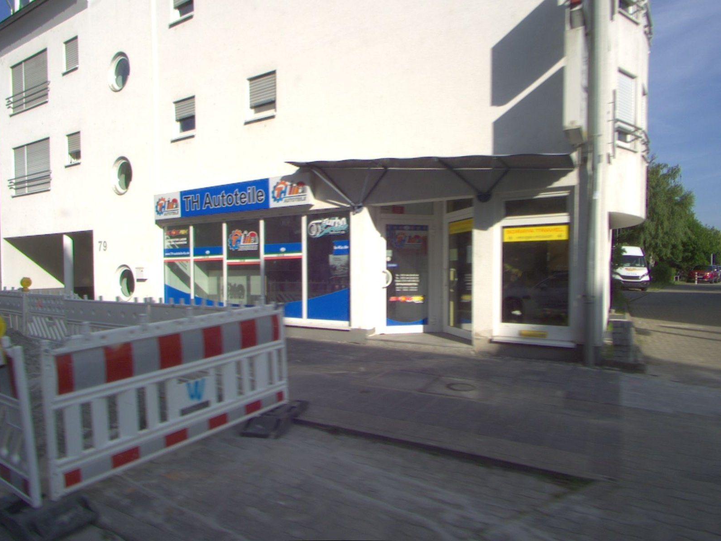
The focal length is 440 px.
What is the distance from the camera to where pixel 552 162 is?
6304 mm

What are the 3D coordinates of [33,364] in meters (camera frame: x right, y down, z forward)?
(-4.15, 1.14, 5.37)

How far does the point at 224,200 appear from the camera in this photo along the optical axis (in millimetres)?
9672

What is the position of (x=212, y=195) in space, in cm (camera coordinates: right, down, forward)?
(-337, -163, 993)

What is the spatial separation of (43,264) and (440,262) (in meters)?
16.1

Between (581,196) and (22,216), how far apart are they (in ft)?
55.7

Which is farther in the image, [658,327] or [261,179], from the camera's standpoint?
[658,327]

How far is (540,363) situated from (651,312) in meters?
10.1

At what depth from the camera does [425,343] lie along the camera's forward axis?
764 cm

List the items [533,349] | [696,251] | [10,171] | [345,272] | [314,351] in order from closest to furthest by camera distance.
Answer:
1. [533,349]
2. [314,351]
3. [345,272]
4. [10,171]
5. [696,251]

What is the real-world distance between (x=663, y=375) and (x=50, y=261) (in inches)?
780

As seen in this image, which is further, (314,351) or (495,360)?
(314,351)

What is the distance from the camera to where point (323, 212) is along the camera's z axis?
883 cm

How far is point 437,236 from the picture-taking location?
29.3ft

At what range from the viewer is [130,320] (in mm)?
5724

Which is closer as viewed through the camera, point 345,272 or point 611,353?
point 611,353

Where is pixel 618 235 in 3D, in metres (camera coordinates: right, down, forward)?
(22.08, -2.90, 39.34)

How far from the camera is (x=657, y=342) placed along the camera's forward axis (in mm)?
8844

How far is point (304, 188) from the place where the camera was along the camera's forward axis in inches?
341

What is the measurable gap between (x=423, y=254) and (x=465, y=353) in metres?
2.85

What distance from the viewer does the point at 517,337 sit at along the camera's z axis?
706 cm

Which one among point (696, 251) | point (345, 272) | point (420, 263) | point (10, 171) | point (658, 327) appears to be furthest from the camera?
point (696, 251)

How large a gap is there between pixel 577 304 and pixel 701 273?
1712 inches
